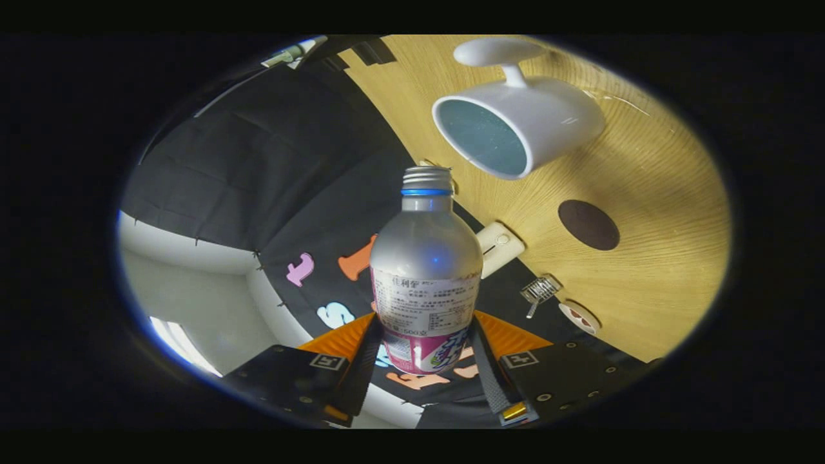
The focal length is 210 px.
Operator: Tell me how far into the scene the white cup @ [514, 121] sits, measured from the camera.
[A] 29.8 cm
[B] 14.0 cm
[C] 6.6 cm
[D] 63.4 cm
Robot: [C] 6.6 cm
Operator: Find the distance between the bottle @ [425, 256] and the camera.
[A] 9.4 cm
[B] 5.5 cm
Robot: [A] 9.4 cm
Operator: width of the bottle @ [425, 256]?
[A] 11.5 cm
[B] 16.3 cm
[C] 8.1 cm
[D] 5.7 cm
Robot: [D] 5.7 cm
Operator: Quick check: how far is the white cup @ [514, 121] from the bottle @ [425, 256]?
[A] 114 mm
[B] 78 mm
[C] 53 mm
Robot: [B] 78 mm
